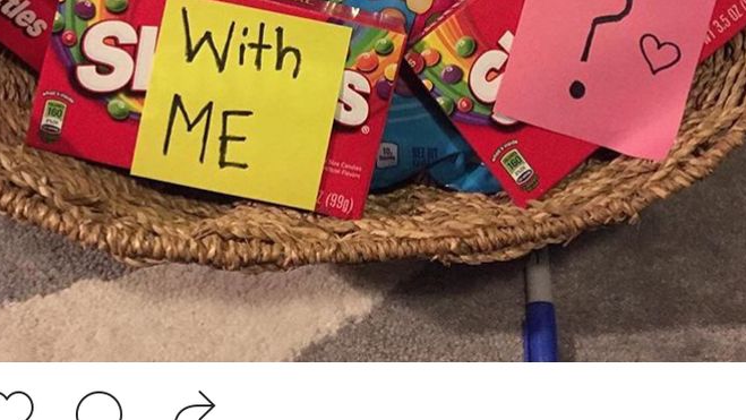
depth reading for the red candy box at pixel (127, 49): 683 mm
